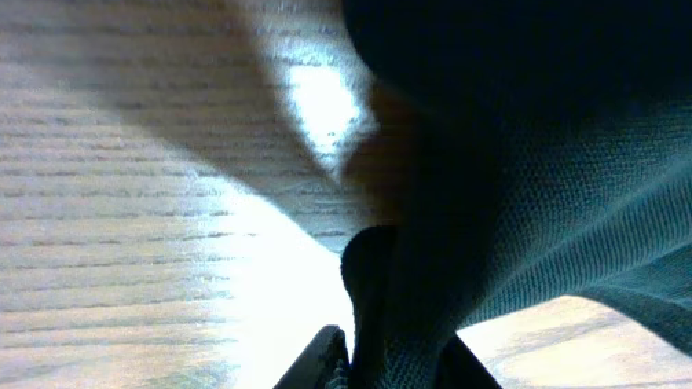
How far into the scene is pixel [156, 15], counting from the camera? About 70 millimetres.
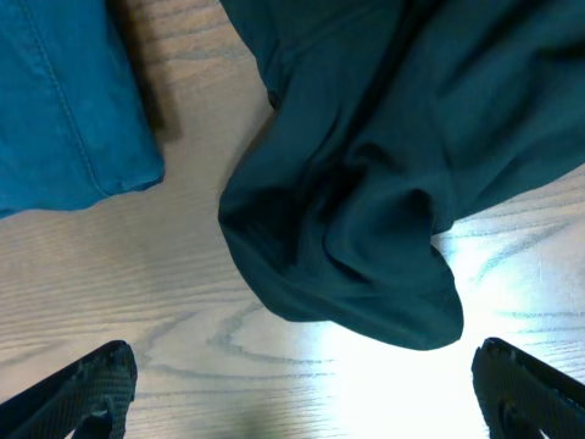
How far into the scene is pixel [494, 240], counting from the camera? About 287 millimetres.
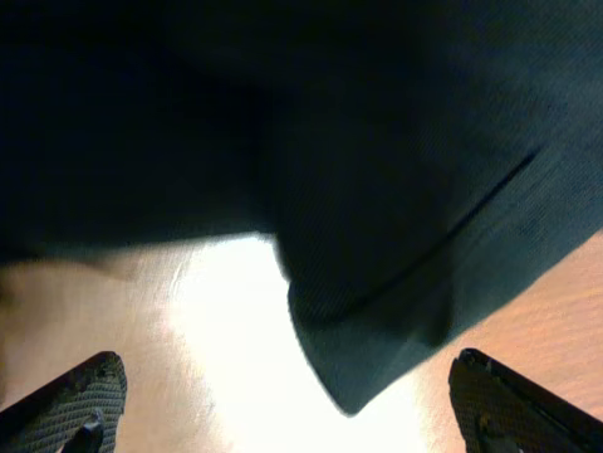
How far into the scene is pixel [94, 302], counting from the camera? About 116 millimetres.
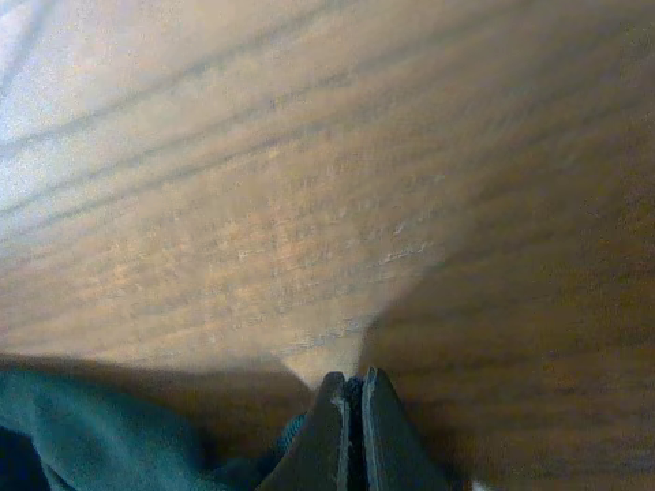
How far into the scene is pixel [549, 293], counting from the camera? About 81 millimetres.
